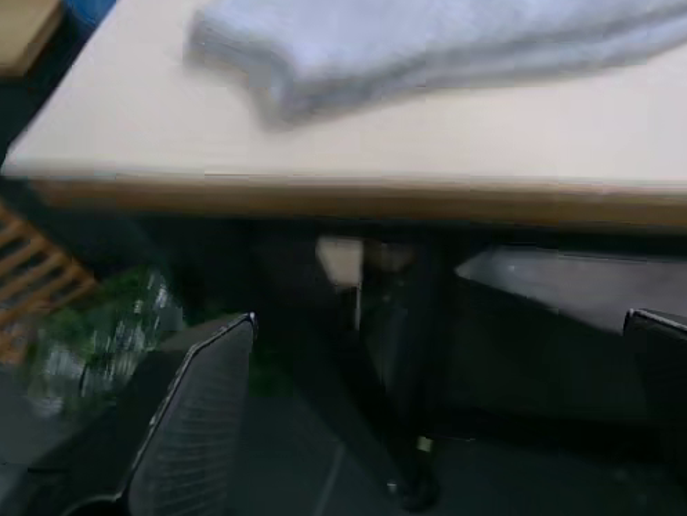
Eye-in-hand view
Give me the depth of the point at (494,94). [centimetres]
20.0 centimetres
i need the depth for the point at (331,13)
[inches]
8.5 inches
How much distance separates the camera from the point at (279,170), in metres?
0.217 metres
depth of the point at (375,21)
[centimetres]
20.9 centimetres
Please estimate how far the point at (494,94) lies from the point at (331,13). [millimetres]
72 millimetres
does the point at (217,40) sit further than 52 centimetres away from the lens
Nope
